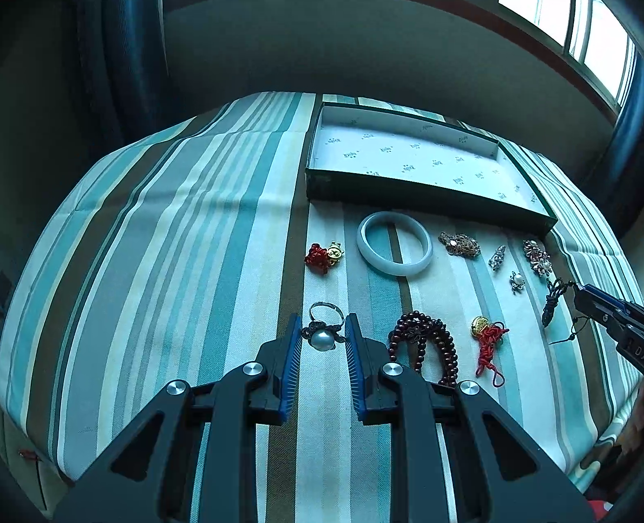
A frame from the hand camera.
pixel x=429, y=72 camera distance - 593 mm
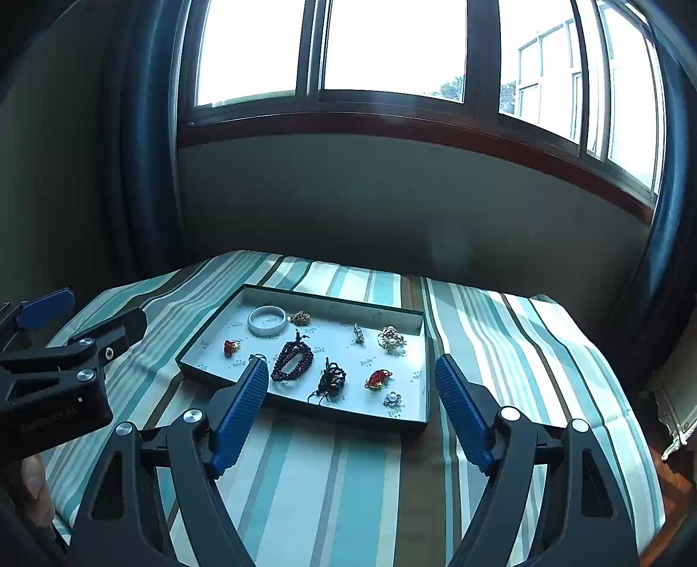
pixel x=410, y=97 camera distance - 711 mm
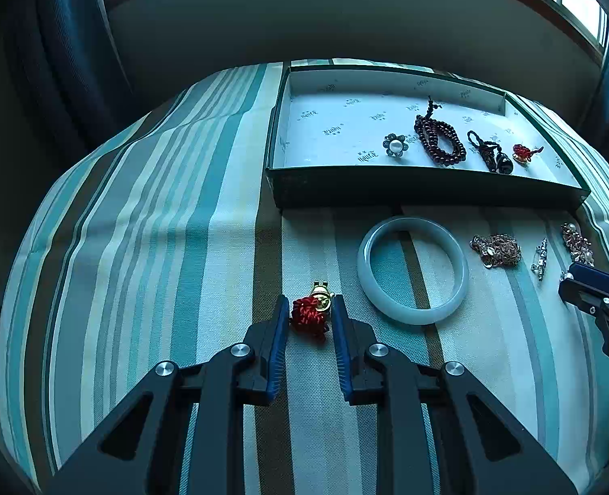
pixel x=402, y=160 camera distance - 188 mm
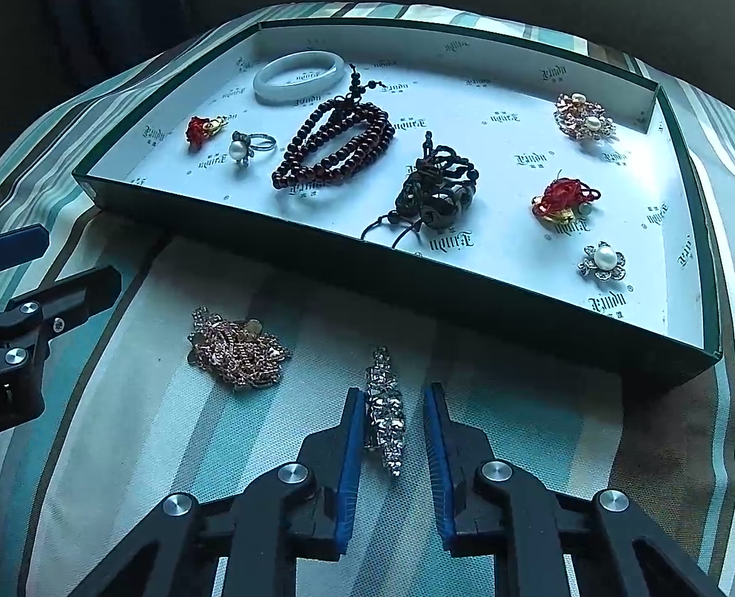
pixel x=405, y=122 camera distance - 211 mm
